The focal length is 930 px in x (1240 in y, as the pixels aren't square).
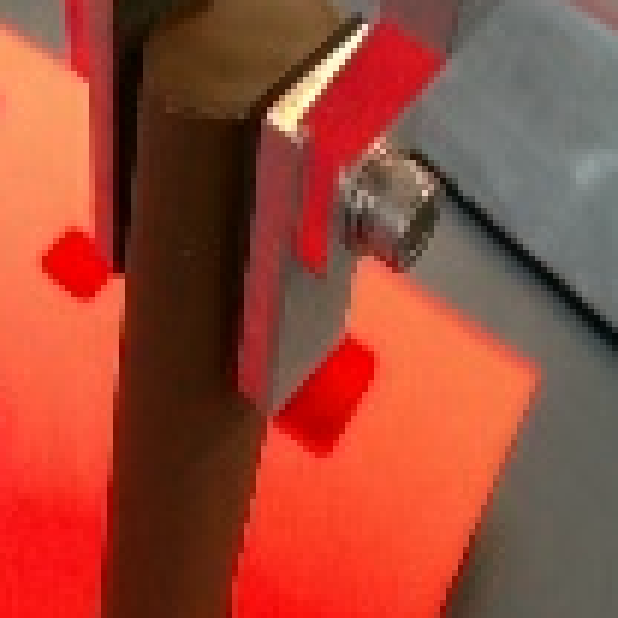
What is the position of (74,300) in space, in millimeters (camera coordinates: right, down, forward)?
(-64, -2, 250)

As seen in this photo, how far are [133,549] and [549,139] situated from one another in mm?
283

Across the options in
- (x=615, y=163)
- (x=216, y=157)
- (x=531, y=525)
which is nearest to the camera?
(x=216, y=157)

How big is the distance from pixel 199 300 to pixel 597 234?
28.4 cm

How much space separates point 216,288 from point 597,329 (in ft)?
0.906

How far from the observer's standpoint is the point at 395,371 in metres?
0.263

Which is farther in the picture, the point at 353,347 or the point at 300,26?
the point at 353,347

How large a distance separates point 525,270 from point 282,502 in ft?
0.652

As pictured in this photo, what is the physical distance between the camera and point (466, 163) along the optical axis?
16.28 inches

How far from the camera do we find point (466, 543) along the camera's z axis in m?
0.233

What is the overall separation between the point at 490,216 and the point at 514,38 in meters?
0.058

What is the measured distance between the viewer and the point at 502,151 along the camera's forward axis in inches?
16.13

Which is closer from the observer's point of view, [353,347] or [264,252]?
[264,252]

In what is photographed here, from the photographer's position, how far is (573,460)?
13.20 inches

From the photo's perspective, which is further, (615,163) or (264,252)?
(615,163)

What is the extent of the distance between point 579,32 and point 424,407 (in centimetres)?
20.0

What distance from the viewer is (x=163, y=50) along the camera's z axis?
0.131m

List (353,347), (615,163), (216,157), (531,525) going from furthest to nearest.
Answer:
(615,163)
(531,525)
(353,347)
(216,157)

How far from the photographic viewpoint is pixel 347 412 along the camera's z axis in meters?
0.271

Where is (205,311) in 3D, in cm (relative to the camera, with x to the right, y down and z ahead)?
(-1.5, 0.0, 13.7)

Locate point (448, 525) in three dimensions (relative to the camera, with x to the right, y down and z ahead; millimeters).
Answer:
(34, 40, 234)

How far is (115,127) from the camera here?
0.134 m

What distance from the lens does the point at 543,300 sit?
1.268 feet
